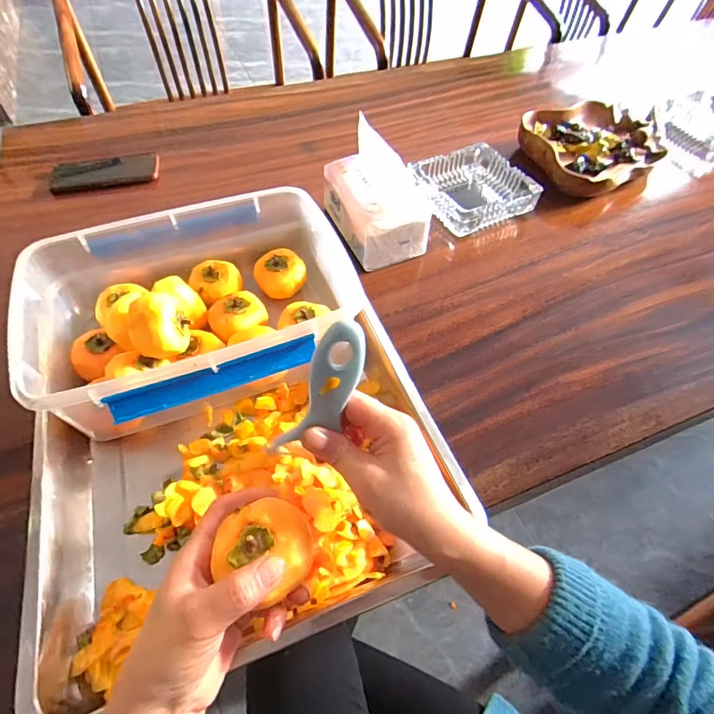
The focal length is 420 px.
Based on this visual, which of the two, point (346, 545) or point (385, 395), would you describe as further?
point (385, 395)

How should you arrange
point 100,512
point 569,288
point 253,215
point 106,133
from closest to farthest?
point 100,512, point 253,215, point 569,288, point 106,133

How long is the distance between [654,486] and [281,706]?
119.0cm

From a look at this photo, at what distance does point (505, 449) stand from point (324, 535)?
0.675 ft

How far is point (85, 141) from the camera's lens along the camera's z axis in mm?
744

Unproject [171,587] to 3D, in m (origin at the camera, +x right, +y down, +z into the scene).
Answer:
(-0.109, 0.135, 0.248)

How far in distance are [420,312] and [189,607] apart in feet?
1.299

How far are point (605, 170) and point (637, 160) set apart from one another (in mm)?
77

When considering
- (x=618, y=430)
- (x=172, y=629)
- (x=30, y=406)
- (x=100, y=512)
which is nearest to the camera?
(x=172, y=629)

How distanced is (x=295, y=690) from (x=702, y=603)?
118.1cm

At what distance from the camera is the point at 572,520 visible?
1125mm

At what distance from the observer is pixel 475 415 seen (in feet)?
1.502

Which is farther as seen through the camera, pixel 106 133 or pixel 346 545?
pixel 106 133

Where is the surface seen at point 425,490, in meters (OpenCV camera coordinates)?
(0.043, 0.083, 0.262)

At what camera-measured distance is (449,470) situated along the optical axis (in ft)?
1.200

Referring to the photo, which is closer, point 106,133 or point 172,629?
point 172,629

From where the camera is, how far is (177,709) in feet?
0.757

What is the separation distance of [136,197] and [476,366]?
0.590m

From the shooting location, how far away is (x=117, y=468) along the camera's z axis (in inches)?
16.06

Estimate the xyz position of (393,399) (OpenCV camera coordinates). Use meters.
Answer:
(0.037, 0.044, 0.435)

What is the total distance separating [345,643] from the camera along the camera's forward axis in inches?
19.55

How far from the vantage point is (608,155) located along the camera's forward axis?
28.04 inches

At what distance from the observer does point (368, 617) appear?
0.985 m
